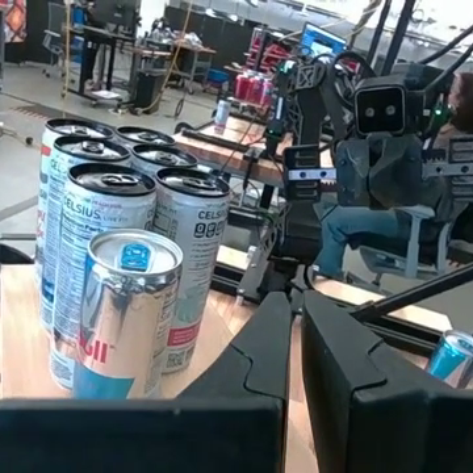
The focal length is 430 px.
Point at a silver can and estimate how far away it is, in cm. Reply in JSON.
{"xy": [130, 315], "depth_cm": 22.7}
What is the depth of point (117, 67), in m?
5.538
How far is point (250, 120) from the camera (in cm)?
216.7
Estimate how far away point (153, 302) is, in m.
0.229
